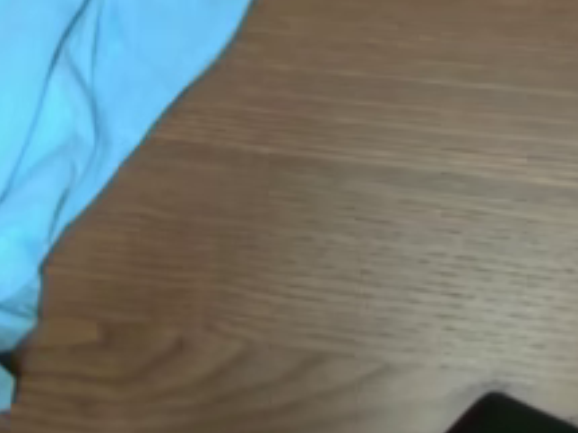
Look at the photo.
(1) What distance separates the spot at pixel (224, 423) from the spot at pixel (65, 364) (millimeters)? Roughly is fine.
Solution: 78 millimeters
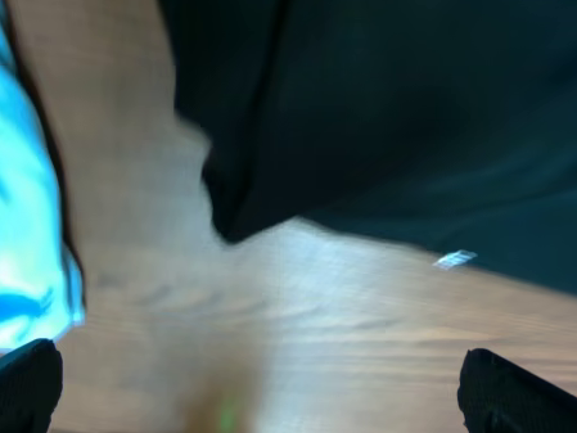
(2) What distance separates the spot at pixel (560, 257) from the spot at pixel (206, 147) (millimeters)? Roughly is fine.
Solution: 198 millimeters
